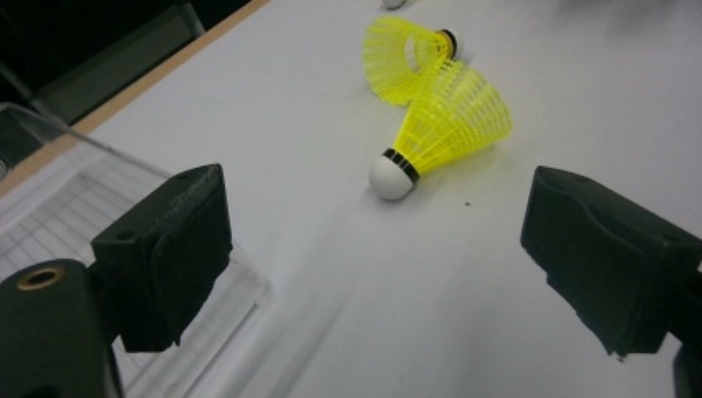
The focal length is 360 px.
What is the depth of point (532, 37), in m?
0.303
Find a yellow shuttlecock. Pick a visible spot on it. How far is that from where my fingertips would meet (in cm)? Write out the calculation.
Where the fingertips would meet: pixel (367, 183), depth ≈ 10.8 cm
Yellow shuttlecock: pixel (403, 47), depth ≈ 28.2 cm
Forward = object depth − fingertip depth = 28.2 − 10.8 = 17.4 cm
Right of the fingertips ≈ 3.6 cm
Down from the fingertips ≈ -11.5 cm
Distance = √(forward² + right² + down²) = √(17.4² + 3.6² + (-11.5)²) = 21.2 cm
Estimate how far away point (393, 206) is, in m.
0.218
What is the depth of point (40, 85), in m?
1.336
